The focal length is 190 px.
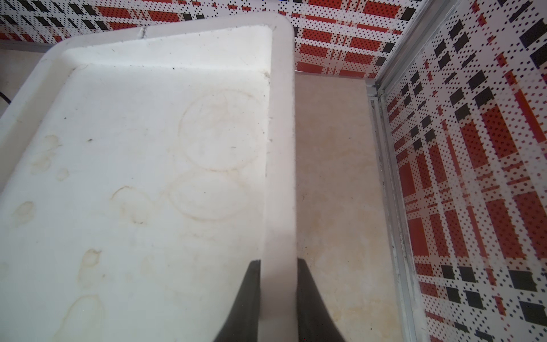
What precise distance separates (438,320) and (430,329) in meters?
0.030

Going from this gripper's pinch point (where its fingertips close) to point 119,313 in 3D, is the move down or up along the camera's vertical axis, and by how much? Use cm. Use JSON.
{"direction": "down", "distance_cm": 2.0}

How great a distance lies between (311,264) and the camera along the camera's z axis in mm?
349

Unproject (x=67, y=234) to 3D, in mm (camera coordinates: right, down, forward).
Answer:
(-125, 37, 116)

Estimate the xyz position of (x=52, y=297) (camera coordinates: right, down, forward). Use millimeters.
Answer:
(-120, 65, 104)

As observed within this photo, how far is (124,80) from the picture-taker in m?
0.160

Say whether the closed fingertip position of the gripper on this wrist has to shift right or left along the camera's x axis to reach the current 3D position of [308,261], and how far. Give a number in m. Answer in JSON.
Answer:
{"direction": "right", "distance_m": 0.065}

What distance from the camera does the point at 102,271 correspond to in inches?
4.24

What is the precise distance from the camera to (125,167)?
0.131 meters

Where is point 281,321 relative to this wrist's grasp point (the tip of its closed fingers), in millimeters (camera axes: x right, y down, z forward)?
(3, 4, -22)

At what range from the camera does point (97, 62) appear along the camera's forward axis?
6.62 inches

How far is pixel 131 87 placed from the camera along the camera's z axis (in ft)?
0.515

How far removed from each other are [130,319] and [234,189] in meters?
0.082

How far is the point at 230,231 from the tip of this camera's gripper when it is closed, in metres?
0.036

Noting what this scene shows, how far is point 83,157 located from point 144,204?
0.062 meters

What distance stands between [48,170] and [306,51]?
515 millimetres

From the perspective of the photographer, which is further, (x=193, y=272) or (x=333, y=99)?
(x=333, y=99)

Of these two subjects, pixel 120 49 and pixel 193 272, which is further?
pixel 120 49

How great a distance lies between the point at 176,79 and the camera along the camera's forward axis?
157 mm

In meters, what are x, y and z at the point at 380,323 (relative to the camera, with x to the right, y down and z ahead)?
(0.183, 0.243, 0.325)

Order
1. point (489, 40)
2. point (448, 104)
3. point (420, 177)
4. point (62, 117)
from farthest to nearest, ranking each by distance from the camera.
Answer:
1. point (420, 177)
2. point (448, 104)
3. point (489, 40)
4. point (62, 117)

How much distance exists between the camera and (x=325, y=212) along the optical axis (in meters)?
0.384

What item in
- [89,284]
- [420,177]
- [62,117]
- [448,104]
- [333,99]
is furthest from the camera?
[333,99]

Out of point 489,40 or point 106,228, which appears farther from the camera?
point 489,40

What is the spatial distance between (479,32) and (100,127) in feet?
1.685

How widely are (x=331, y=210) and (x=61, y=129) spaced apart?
1.257 ft

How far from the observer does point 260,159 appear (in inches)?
5.05
